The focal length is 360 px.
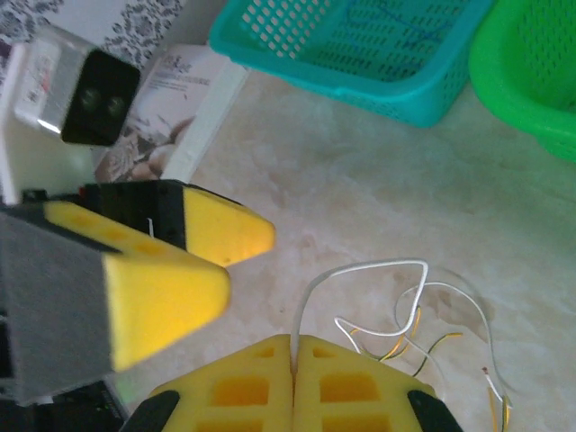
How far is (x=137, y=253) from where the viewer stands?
4.09 inches

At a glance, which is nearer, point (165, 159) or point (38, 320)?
point (38, 320)

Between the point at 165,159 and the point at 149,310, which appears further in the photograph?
the point at 165,159

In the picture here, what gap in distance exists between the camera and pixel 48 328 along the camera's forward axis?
9.9cm

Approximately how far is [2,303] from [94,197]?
7.1 centimetres

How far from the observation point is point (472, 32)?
20.9cm

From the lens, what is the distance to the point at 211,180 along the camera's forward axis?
44.9 cm

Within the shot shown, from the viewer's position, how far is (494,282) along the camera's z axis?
0.250 m

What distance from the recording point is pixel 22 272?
0.098 meters

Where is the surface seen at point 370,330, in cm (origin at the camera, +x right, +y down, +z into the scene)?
(6.6, 8.9, 28.4)

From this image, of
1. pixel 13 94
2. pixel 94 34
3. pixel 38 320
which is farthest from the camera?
pixel 94 34

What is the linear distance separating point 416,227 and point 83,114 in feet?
0.808

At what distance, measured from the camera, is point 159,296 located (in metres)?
0.102

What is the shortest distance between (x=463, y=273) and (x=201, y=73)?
1.311 feet

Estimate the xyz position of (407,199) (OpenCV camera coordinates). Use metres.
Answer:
(0.103, -0.018, 0.305)

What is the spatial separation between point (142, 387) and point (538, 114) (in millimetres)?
433

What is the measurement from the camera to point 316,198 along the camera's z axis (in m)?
0.356
